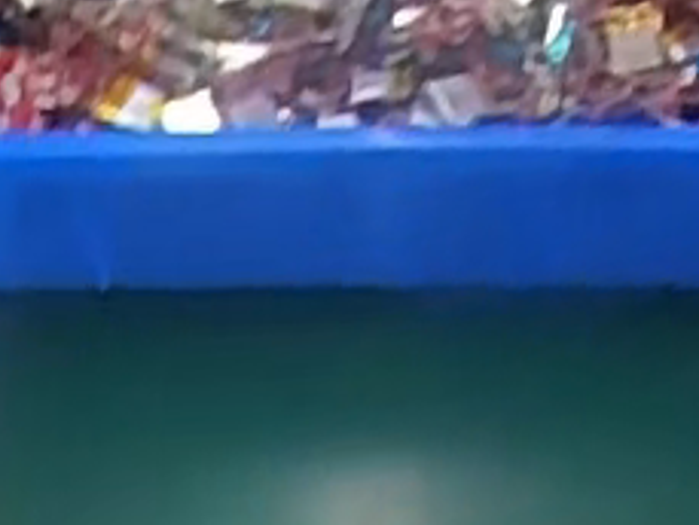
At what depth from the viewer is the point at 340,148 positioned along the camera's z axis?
0.530 metres

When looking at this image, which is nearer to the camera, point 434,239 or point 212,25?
point 434,239

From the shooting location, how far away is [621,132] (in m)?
0.530

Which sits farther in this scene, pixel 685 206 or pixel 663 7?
pixel 663 7

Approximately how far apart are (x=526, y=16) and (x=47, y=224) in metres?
0.183

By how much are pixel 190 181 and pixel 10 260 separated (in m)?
0.067

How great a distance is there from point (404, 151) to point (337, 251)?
45 mm

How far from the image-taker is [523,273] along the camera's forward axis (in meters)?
0.569

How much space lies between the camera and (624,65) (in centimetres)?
62.5

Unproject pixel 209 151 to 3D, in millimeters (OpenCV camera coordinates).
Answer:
(-40, -32, 533)

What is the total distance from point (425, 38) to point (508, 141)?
8.2 cm

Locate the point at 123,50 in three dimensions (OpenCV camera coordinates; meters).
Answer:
(-0.070, -0.066, 0.581)

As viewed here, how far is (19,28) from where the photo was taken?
2.000 feet

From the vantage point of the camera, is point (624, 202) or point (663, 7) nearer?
point (624, 202)

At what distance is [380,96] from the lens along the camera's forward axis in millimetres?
587

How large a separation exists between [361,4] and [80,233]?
0.136 metres

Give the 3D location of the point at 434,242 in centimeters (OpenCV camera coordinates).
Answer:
(2.6, -0.6, 55.3)

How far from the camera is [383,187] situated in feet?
1.768

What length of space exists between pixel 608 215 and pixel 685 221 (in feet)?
0.079

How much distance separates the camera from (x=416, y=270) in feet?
1.854

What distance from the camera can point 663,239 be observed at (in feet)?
1.847
